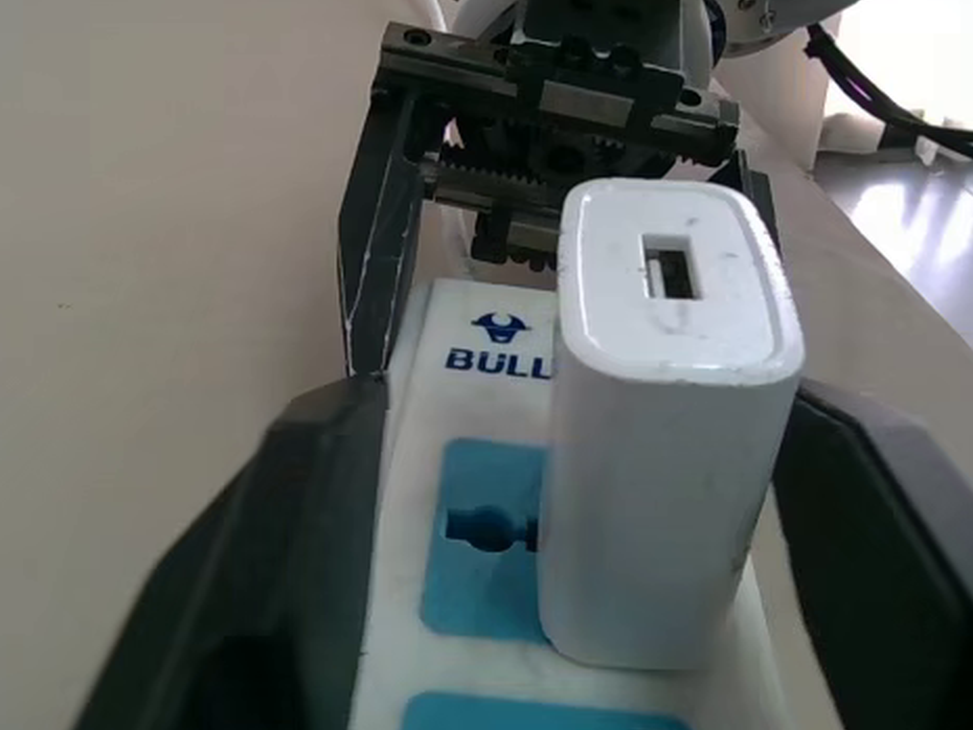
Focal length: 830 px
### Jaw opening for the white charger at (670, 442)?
The white charger at (670, 442) measures 23 mm across.

